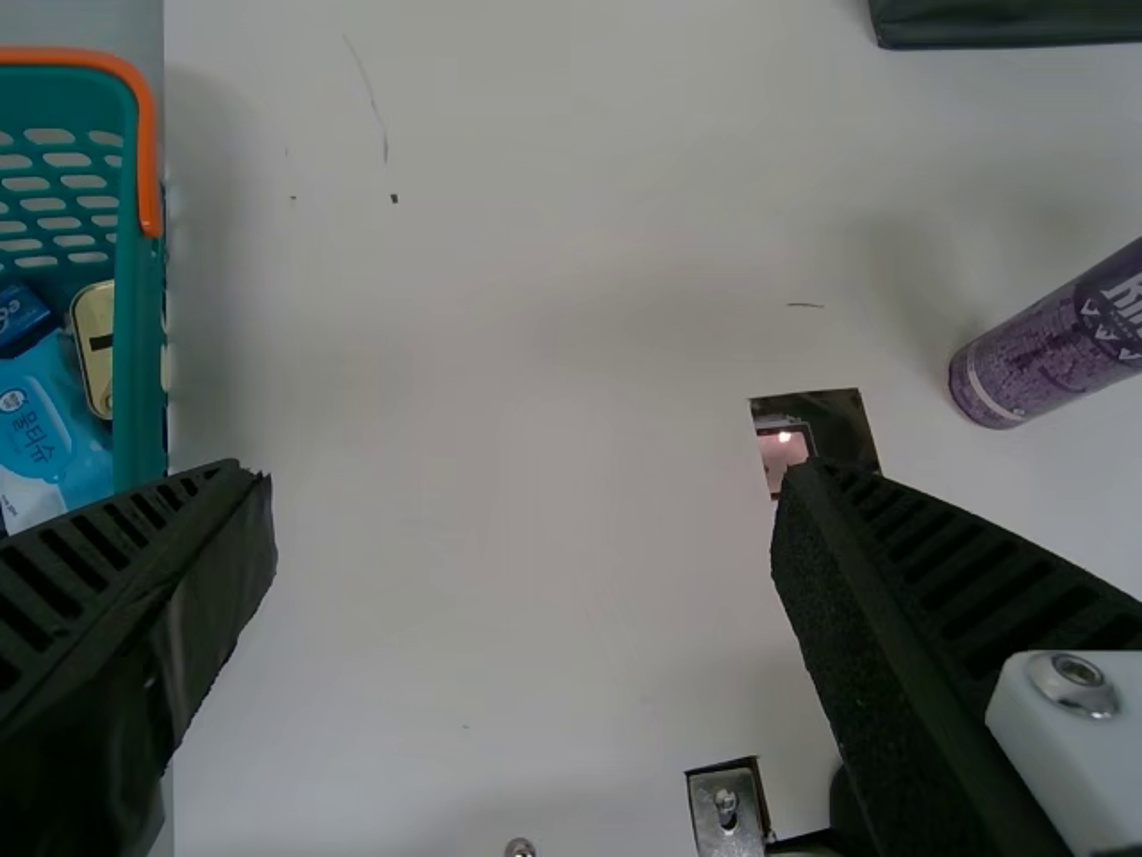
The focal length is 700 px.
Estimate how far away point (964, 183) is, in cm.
47.4
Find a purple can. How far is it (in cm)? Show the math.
Pixel: (1073, 343)
Endpoints: (1037, 303), (1091, 391)
Span in the image = √((1091 − 1037)² + (391 − 303)²) = 103 px
True span ≈ 5.2 cm
Distance = focal length × true span / span in the image = 700 × 5.2 / 103 = 35.3 cm
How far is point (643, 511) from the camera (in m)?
0.377
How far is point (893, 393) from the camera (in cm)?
41.8
